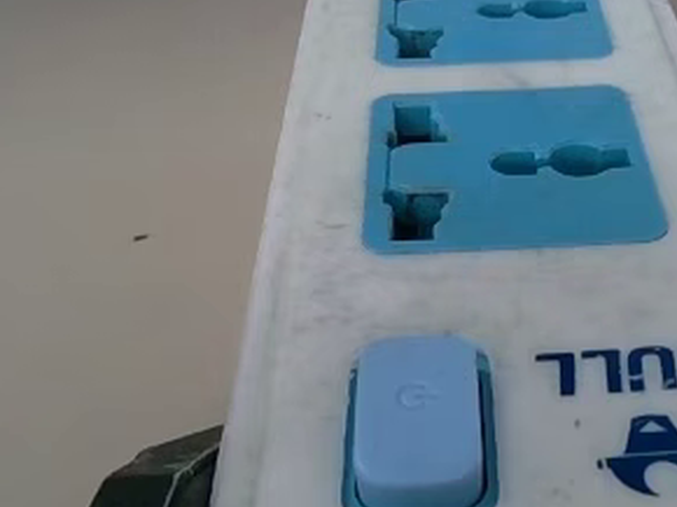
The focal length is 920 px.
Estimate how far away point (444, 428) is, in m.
0.075
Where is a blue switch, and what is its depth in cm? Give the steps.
Position in the image: (419, 466)
Edge pixels: (351, 428), (484, 428)
Size in the image = 484 - 351 = 133 px
Real size: about 1.1 cm
Distance from the camera = focal length * real size / size in the image = 920 * 1.1 / 133 = 7.6 cm
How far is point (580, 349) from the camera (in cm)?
8.4
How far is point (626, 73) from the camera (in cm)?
12.3
